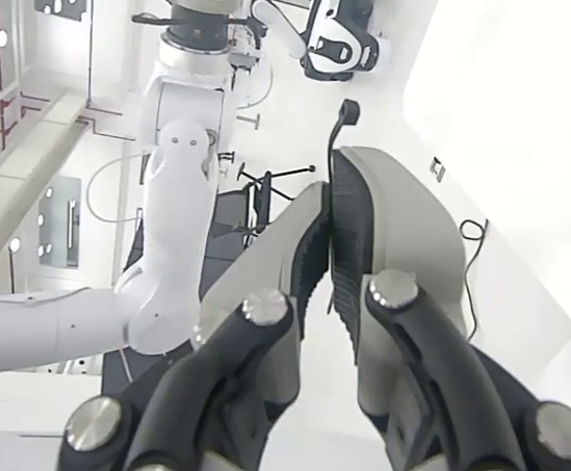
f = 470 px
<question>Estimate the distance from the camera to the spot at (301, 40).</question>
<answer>2.93 m</answer>
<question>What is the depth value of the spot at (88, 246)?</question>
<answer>6.29 m</answer>
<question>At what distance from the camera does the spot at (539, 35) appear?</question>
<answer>0.42 m</answer>
